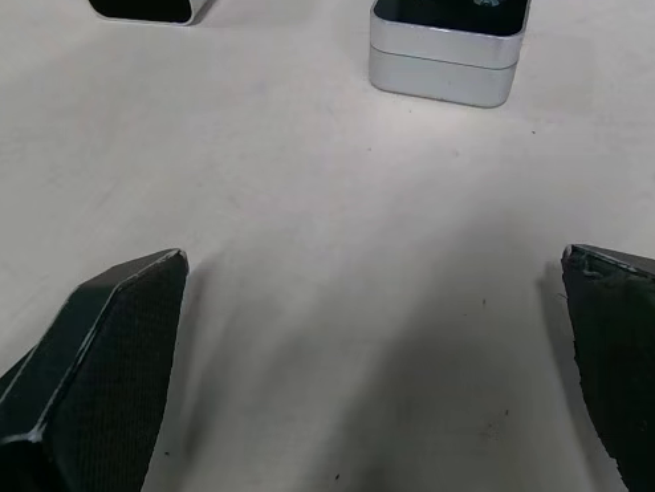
<question>Pixel (432, 90) vs pixel (540, 305): is the first one farther from the camera?
a: Yes b: No</question>
<answer>a: Yes</answer>
<question>How far does the camera sit from pixel (350, 212)?
a: 429 millimetres b: 188 millimetres c: 284 millimetres d: 125 millimetres</question>
<answer>d: 125 millimetres</answer>
<question>i need the depth for pixel (285, 275)
a: 64 millimetres b: 114 millimetres c: 203 millimetres d: 361 millimetres</question>
<answer>b: 114 millimetres</answer>
<question>How far does pixel (68, 47) lie from the point of view of this shot?
a: 48 millimetres b: 340 millimetres c: 93 millimetres d: 178 millimetres</question>
<answer>d: 178 millimetres</answer>
<question>How far is pixel (428, 329) from where the picture was taken?
a: 106 millimetres b: 212 millimetres c: 53 millimetres</question>
<answer>a: 106 millimetres</answer>
<question>Camera-to-pixel (378, 16) range?
a: 139 millimetres b: 222 millimetres c: 55 millimetres d: 87 millimetres</question>
<answer>a: 139 millimetres</answer>
